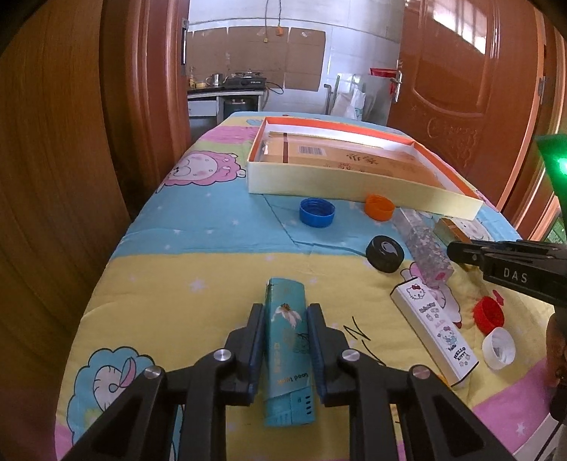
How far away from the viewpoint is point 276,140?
354 millimetres

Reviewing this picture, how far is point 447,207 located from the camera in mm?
232

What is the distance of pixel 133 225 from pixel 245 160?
0.17m

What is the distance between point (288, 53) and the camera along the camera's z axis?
171.5cm

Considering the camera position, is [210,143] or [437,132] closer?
[210,143]

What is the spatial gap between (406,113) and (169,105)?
109.8cm

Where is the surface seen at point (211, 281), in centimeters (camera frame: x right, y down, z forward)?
(-4.6, 3.2, 14.0)

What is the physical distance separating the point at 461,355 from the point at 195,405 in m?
0.14

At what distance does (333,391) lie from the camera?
0.06m

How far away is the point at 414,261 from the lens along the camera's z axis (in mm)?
170

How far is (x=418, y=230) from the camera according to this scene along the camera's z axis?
0.580 feet

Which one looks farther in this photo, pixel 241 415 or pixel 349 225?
pixel 349 225

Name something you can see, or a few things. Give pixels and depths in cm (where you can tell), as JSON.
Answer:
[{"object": "orange cap", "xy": [380, 207], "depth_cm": 22.3}, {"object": "blue cap", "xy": [316, 212], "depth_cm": 20.2}, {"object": "Hello Kitty box", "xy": [434, 334], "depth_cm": 10.6}, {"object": "black cap", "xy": [385, 252], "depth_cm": 15.9}, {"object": "white cap", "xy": [498, 347]}, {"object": "teal box", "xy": [286, 334], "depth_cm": 10.3}]

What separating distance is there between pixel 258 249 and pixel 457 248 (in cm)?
17.7

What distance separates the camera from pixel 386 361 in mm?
104

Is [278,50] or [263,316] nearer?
[263,316]

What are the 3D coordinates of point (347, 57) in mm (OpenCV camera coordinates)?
(598, -1700, 1742)

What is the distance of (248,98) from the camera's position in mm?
1628
